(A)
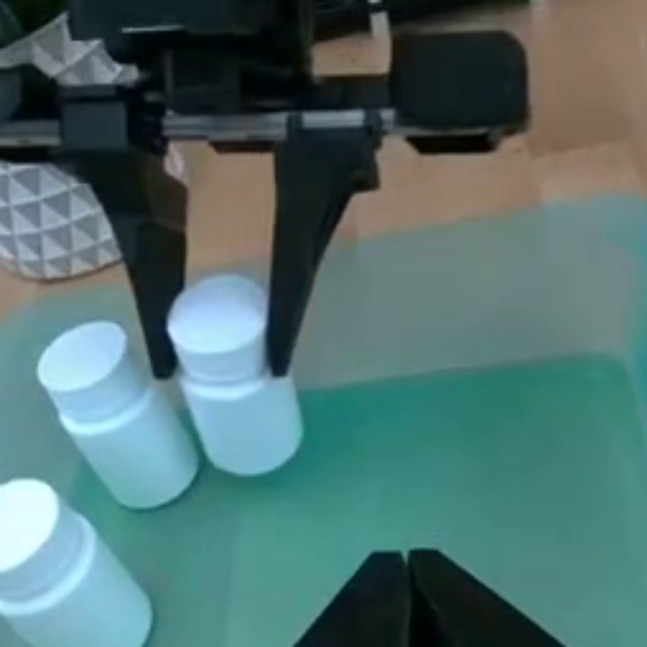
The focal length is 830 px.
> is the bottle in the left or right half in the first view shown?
Left
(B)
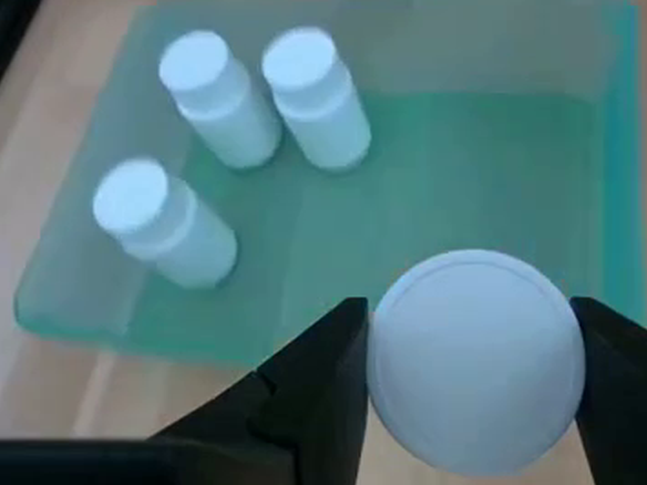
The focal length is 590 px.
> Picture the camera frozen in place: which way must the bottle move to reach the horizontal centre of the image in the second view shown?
Right
